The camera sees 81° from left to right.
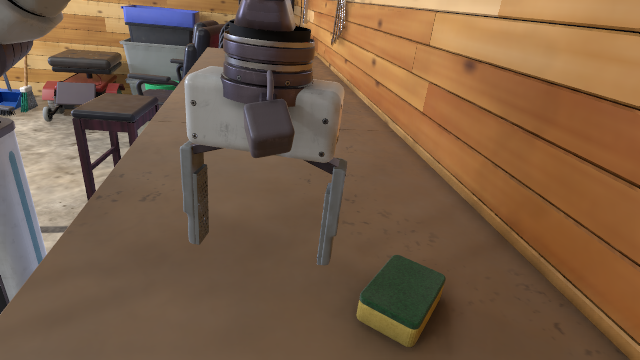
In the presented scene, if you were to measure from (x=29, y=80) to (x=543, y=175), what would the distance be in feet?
15.83

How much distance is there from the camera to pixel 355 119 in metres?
1.07

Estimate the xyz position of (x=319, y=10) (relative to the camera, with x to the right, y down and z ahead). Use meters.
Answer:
(-0.003, -0.963, 2.142)

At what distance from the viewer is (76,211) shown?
210.6 cm

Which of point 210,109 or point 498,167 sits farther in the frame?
point 498,167

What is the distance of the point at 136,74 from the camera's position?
2.20 m

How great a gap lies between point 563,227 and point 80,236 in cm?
60.4

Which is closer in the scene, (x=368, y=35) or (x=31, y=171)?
(x=368, y=35)

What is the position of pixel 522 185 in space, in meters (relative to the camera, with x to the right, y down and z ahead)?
(0.291, 0.008, 0.543)

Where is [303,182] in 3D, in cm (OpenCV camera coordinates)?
(-3.0, 0.4, 67.5)

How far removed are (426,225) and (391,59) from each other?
24.22 inches

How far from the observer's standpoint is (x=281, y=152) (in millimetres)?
216

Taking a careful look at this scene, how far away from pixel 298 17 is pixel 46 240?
2343 millimetres

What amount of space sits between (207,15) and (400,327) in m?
4.16

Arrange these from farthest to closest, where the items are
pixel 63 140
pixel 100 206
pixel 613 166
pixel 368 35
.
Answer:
1. pixel 63 140
2. pixel 368 35
3. pixel 100 206
4. pixel 613 166

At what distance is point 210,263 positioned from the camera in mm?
452

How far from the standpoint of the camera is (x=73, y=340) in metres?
0.34

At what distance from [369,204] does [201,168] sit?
1.188ft

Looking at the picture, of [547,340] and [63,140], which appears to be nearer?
[547,340]

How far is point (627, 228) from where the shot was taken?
1.279 ft

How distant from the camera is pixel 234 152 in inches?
30.23

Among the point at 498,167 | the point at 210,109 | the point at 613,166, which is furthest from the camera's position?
the point at 498,167

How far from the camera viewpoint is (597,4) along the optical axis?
42.7 centimetres
